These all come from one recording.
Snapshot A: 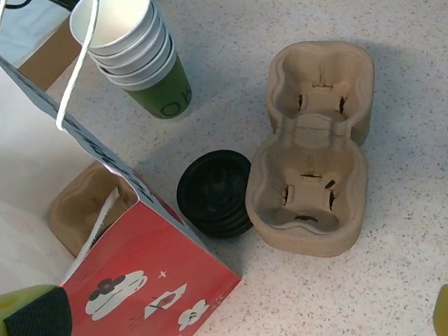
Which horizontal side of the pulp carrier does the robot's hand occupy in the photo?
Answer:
Right
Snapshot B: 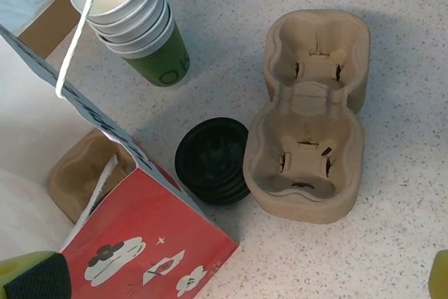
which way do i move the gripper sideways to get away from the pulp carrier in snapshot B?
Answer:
Right
